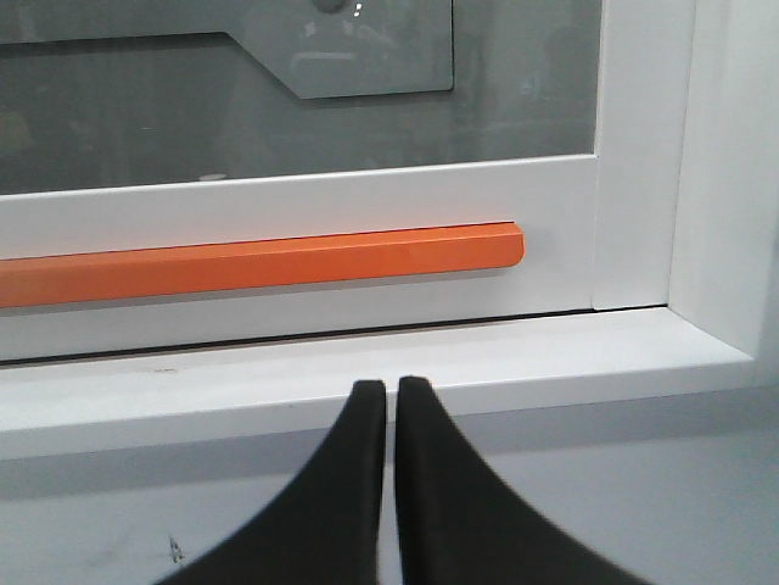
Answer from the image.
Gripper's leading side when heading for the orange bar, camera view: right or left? Left.
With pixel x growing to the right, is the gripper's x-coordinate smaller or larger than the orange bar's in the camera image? Larger.
